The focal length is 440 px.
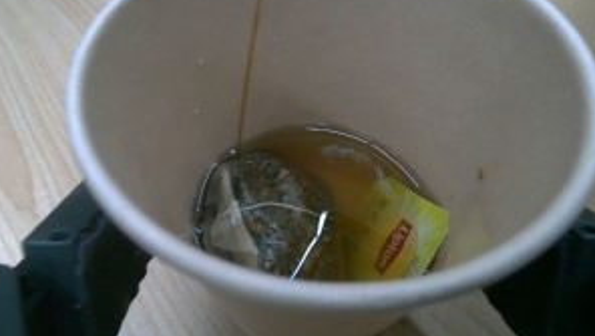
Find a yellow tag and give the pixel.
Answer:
[397, 238]

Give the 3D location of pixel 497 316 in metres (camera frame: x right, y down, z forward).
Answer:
(0.054, 0.040, 0.125)

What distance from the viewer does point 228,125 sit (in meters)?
0.116

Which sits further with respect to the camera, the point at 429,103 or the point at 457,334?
the point at 457,334

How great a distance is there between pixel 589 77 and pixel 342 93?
0.059 m

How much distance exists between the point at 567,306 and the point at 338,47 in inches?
2.59

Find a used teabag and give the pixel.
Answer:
(272,216)

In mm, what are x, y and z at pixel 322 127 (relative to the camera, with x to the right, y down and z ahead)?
(7, -12, 126)

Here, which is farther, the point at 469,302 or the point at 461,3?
the point at 469,302

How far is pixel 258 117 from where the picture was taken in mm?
121

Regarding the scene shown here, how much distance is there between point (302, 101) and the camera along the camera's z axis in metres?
0.118

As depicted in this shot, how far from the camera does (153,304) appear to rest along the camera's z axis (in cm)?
12.5

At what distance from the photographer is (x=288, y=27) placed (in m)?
0.097

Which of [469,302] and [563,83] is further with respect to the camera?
[469,302]

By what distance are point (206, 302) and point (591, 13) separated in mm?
131

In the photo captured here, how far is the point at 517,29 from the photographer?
76mm

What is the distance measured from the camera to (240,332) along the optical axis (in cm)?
12.1

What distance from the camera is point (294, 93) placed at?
0.115m
